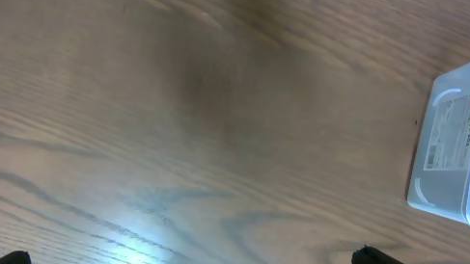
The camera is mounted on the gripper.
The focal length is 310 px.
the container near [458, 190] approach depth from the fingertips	17.0 centimetres
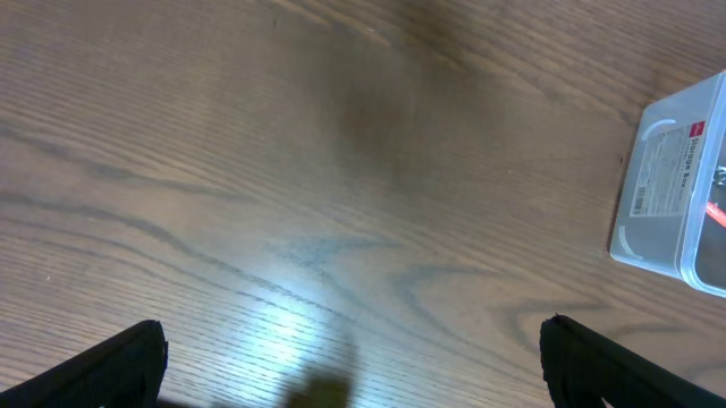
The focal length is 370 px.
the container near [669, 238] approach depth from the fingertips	17.3 centimetres
